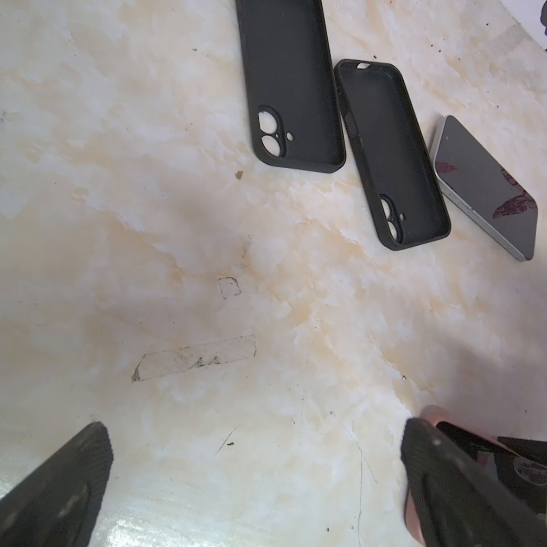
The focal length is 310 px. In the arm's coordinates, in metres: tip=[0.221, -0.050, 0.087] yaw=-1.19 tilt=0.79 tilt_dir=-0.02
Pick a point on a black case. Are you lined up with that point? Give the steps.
Black case: pixel (288, 64)
Going straight down, the gripper lands at: (196, 404)
Offset right in the picture ≈ 0.056 m
Offset up in the picture ≈ 0.219 m
Picture right, in the arm's axes = (cos(yaw), sin(yaw)) = (cos(-1.19), sin(-1.19)) = (0.372, -0.928)
Picture up, in the arm's axes = (-sin(yaw), cos(yaw)) = (0.928, 0.372)
Move = offset right * picture right + offset up * picture up = 0.056 * (0.372, -0.928) + 0.219 * (0.928, 0.372) = (0.224, 0.029) m
Goal = tip + move = (0.221, -0.050) + (0.224, 0.029) = (0.445, -0.021) m
Distance to move = sqrt(0.224^2 + 0.029^2) = 0.226 m
Lined up (within 0.02 m)? 0.226 >= 0.02, so no
